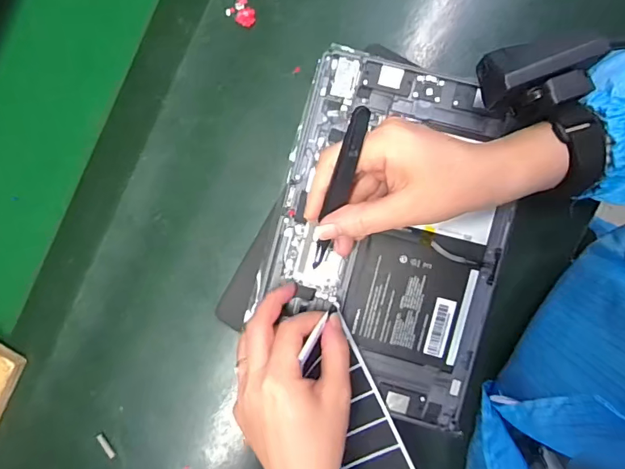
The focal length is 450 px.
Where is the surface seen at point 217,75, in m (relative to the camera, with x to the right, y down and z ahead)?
(-0.078, -0.131, 0.371)

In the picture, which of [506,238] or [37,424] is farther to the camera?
[37,424]

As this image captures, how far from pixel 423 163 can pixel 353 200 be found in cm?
5.8

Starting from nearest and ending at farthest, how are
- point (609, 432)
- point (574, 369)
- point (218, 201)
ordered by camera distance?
point (609, 432) → point (574, 369) → point (218, 201)

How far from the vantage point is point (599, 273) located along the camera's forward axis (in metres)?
0.289

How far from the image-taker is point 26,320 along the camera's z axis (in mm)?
394

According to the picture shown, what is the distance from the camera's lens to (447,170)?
255 millimetres

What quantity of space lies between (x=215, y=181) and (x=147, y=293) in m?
0.112

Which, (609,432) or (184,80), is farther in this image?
(184,80)

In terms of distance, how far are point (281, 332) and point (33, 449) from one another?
0.262 m

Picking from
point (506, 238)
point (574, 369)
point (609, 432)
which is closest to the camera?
point (609, 432)

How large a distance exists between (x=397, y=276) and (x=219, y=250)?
14.6cm

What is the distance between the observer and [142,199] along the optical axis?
1.240ft

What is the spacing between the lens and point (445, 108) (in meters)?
0.335

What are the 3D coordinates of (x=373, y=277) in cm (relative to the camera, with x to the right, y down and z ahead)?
(4.6, 3.3, 34.2)

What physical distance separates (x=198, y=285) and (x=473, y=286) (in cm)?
21.8

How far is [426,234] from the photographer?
33.6 centimetres

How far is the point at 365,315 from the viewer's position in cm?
34.1

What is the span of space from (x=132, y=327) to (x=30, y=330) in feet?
0.309

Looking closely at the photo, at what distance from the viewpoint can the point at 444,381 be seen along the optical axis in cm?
33.7

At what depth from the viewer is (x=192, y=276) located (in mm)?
377

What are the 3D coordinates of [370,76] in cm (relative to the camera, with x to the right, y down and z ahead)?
(4.4, -11.9, 33.9)

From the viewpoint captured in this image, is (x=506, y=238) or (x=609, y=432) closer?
(x=609, y=432)
